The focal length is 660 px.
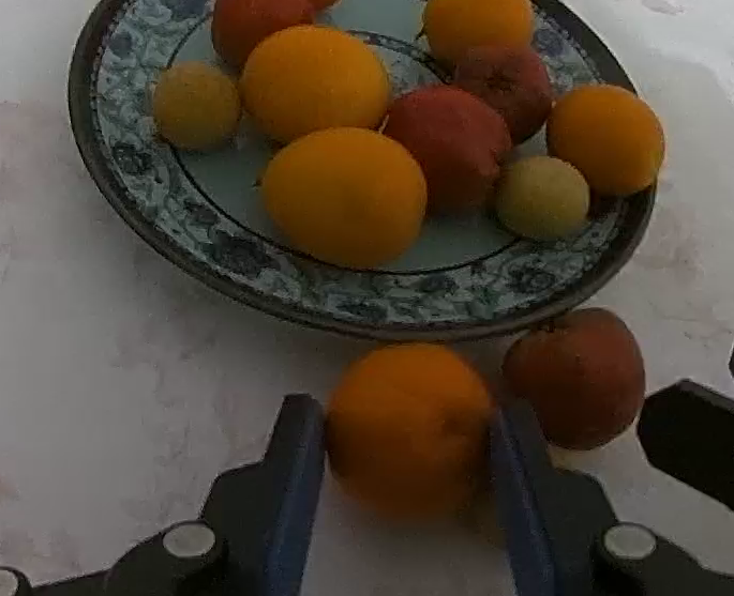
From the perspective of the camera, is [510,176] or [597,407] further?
[510,176]

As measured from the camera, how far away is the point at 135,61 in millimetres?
176

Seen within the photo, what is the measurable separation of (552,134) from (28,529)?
16.1cm

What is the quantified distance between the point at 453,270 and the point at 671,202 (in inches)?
3.70

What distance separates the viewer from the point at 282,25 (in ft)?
0.551

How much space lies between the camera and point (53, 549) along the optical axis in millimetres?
118

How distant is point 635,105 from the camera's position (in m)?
0.165

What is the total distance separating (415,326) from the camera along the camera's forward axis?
0.143 meters

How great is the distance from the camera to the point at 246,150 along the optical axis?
17.1cm

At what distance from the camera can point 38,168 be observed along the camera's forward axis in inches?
6.35

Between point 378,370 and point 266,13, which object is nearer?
point 378,370

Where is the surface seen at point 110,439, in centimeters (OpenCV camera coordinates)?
(-5.5, 3.1, 13.3)

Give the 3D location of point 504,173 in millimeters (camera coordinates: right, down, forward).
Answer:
(35, -32, 165)

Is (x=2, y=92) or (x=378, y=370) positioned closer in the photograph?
(x=378, y=370)

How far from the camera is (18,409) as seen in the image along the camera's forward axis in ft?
0.429

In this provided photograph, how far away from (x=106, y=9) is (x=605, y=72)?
0.540 feet

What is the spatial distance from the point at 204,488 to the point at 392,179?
78 mm
